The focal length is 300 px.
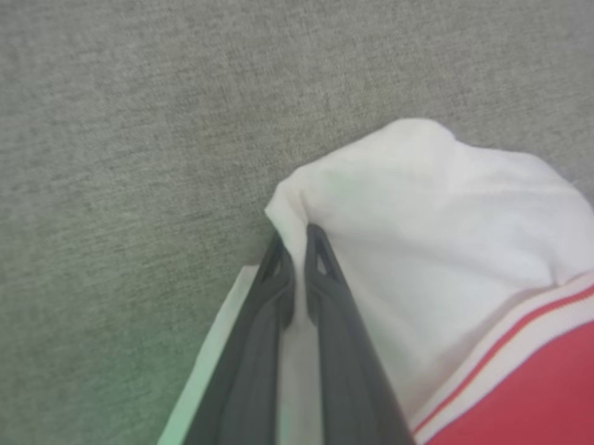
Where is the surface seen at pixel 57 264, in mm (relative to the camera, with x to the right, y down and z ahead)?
(-69, 12, 89)

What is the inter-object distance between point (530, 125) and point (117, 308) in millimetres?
149

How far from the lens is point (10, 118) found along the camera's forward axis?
0.284 ft

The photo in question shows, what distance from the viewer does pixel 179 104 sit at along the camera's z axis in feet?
0.30

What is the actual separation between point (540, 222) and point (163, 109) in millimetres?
133

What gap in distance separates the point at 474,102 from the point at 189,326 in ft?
0.39

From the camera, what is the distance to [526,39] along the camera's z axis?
10.0 centimetres

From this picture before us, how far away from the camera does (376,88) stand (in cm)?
9.5

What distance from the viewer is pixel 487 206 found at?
10.1cm

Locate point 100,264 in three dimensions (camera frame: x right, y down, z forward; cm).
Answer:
(-5.7, 1.2, 9.0)

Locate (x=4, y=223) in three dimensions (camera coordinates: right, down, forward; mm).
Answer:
(-83, 0, 87)

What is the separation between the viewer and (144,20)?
89mm

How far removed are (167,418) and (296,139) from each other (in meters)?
0.10

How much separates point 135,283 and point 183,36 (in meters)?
0.07

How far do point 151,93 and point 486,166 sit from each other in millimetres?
111

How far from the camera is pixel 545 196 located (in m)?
0.10

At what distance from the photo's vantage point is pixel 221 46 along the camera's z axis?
3.58 inches

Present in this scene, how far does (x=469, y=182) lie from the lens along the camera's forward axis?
3.96 inches
